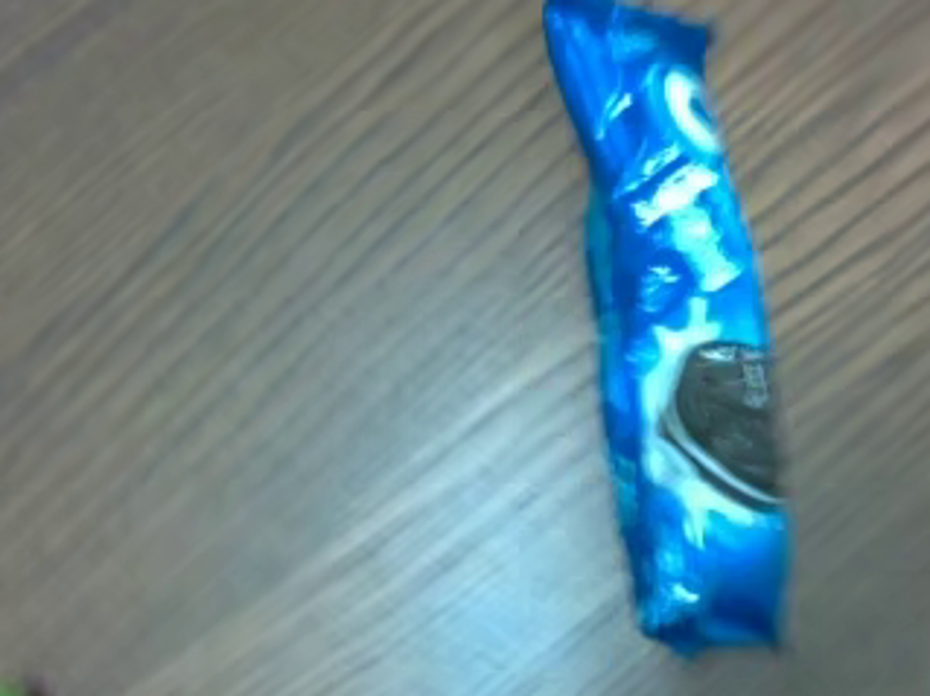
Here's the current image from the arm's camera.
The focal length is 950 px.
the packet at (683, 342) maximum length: 0.184m
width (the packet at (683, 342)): 0.046m
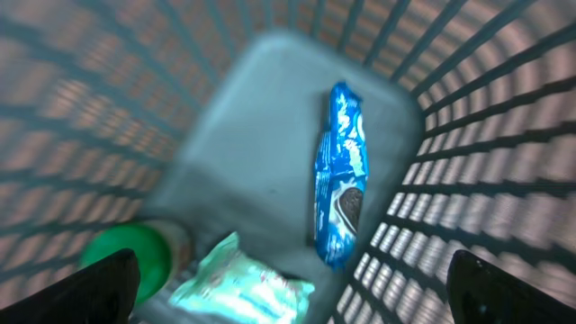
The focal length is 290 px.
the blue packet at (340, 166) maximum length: 0.190m
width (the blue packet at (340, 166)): 0.054m
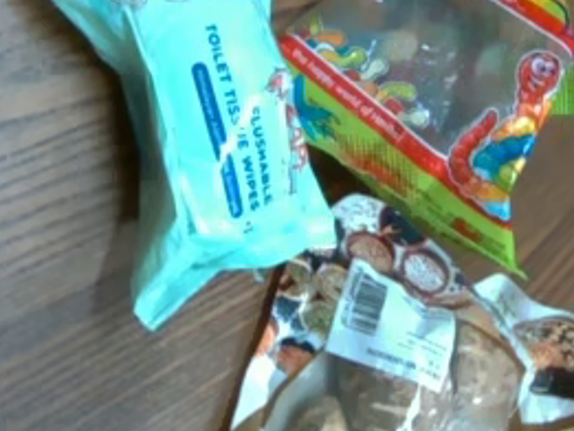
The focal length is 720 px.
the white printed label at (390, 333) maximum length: 0.046m
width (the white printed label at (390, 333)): 0.031m
